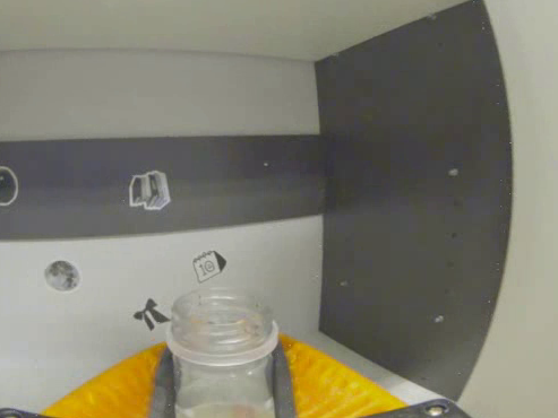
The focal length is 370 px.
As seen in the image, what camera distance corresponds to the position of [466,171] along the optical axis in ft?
0.985

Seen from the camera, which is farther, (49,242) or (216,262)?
(216,262)

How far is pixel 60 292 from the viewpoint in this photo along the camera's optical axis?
0.335 m

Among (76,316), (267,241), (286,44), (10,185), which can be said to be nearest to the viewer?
(10,185)

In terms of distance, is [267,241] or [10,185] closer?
[10,185]

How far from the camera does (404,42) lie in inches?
13.18

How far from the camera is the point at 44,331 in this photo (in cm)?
32.7

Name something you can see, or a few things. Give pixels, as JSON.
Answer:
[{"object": "bottle", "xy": [223, 410]}]

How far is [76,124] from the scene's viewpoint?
33.1 cm

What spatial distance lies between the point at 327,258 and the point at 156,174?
0.870 feet

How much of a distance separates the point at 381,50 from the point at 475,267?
28.0cm

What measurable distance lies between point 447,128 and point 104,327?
431 millimetres

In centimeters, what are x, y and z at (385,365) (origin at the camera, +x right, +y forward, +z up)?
(14.1, 40.7, -22.6)

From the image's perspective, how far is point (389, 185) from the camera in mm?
390

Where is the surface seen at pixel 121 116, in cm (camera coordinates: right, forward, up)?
(-17.1, 35.5, 11.3)

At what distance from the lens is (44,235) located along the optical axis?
32.3cm

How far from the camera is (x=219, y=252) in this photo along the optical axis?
423mm

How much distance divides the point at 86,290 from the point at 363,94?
16.08 inches
